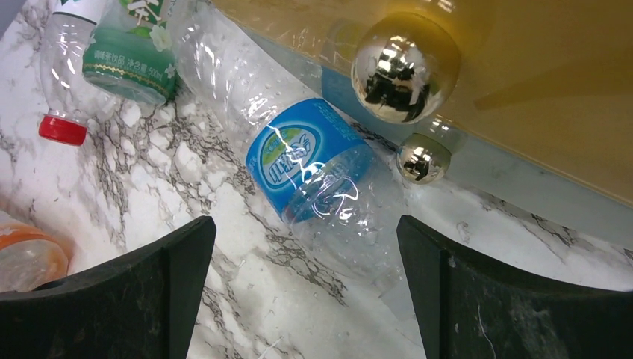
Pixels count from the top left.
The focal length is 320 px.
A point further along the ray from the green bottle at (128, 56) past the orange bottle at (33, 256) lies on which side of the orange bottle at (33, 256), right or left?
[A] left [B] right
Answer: [A] left
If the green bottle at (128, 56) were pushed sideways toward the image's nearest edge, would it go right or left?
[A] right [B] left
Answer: [B] left
